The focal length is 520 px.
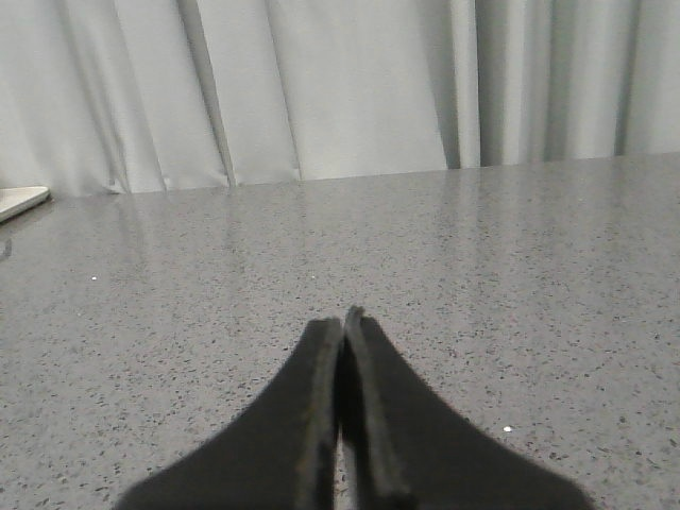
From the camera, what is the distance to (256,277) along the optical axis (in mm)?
411

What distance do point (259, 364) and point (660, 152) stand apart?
636 millimetres

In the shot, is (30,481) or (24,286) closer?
(30,481)

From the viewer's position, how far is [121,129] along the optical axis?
0.670 meters

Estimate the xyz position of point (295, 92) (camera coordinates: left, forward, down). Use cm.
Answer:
(5.7, 66.6, -17.7)

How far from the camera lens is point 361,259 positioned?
0.427 m

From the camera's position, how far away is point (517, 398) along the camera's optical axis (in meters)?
0.249

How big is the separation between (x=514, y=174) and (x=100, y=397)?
516 mm

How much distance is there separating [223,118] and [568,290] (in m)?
0.465

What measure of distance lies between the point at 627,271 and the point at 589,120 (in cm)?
35.9

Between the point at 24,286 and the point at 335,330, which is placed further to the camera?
the point at 24,286

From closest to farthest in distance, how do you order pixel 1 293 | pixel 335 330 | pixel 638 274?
pixel 335 330, pixel 638 274, pixel 1 293

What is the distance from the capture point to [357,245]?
45.6 cm

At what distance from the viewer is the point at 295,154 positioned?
0.689 meters

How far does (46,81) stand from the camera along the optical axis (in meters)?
0.647

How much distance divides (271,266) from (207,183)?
31.2 centimetres

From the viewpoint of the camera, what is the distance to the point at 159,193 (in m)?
0.698

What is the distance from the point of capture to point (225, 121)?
0.657 metres

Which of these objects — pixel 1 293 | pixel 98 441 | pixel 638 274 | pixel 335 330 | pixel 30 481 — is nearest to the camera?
pixel 335 330

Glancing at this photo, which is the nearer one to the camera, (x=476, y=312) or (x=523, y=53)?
(x=476, y=312)

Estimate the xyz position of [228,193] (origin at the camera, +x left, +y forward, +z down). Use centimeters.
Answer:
(14.4, 66.9, -4.8)

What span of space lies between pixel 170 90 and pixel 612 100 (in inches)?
21.56

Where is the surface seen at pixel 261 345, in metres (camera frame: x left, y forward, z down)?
(0.048, 0.314, 0.069)
